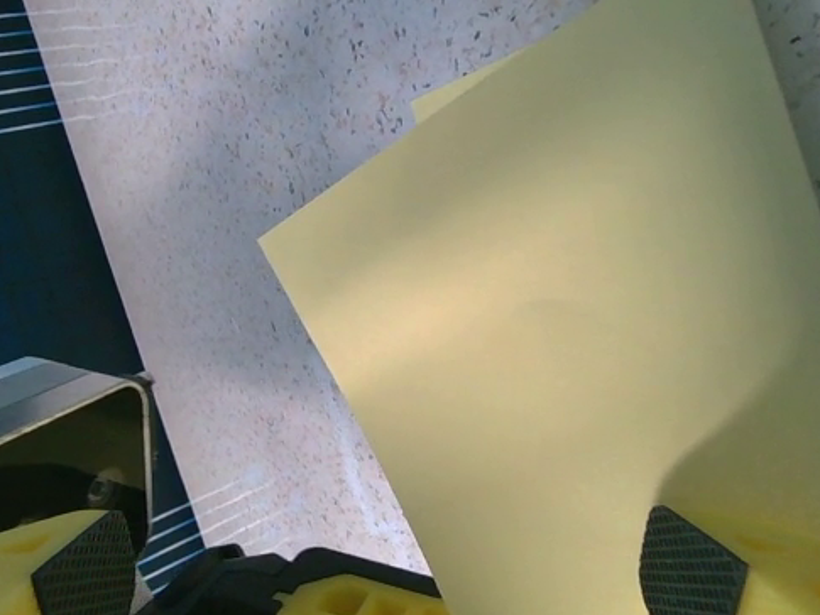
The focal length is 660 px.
<question>the 3d offset from hand to the paper at (572, 306) in hand frame</question>
<answer>Right: 0.026 m; up: 0.029 m; forward: 0.016 m.</answer>
